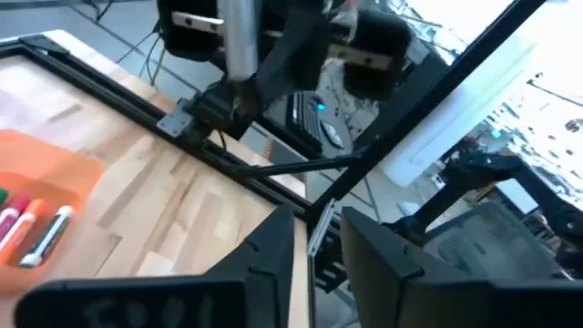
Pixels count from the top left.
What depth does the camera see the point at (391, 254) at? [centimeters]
Around 6.9 centimeters.
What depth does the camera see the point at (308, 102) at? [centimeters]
Around 128.5 centimeters.
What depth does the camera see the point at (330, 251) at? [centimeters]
Around 81.8 centimeters.
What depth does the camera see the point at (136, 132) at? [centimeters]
Around 62.8 centimeters.
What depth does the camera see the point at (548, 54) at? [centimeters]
Around 344.8 centimeters.
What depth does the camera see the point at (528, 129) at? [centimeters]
Around 408.8 centimeters.
